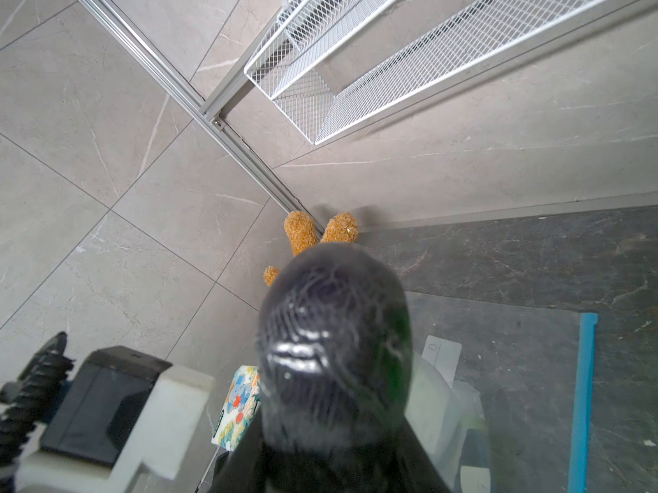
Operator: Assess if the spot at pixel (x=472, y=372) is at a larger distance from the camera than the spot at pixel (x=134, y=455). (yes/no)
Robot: Yes.
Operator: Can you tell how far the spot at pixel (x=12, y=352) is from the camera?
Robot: 0.455 m.
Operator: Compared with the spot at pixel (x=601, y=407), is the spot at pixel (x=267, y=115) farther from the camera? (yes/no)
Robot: Yes.
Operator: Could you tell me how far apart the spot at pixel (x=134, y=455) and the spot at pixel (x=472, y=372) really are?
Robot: 0.386 m.
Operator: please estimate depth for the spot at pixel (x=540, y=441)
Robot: 0.288 m.
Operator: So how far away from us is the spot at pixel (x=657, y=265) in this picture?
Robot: 0.309 m.
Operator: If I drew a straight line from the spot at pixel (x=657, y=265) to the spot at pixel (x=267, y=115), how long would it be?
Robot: 0.642 m.
